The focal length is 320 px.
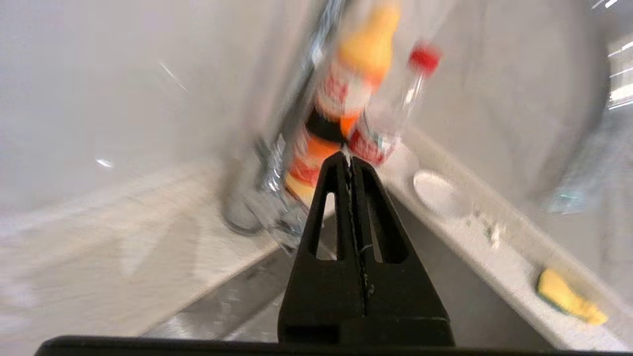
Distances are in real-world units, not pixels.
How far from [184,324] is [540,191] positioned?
54.9 cm

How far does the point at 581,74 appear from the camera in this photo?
0.44 m

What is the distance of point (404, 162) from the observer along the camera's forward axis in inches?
23.21

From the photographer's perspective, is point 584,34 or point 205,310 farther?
point 584,34

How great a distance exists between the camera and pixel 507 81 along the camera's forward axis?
0.50 metres

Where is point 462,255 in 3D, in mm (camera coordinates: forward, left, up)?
(510, -231, -122)

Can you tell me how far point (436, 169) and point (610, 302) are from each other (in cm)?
32.7

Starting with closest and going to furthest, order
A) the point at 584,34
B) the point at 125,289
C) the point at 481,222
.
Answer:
the point at 125,289 → the point at 584,34 → the point at 481,222

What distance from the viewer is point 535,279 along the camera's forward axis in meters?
0.51

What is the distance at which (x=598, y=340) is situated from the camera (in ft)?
1.54

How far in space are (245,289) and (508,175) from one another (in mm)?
468

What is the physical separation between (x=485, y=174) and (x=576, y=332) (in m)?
0.27

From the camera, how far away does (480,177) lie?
0.57 meters

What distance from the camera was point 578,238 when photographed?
0.51m

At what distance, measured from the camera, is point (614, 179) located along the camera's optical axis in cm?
45.5

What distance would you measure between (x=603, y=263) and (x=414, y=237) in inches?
11.23

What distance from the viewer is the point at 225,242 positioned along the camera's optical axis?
0.36 meters

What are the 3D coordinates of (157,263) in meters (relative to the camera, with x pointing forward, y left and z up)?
(0.316, 0.158, -0.083)

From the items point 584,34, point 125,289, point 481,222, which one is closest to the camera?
point 125,289

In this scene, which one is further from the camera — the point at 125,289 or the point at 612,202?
the point at 612,202

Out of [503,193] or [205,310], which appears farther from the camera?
[503,193]

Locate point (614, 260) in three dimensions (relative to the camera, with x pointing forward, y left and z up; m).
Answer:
(0.486, -0.453, -0.124)

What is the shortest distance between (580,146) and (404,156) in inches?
10.26
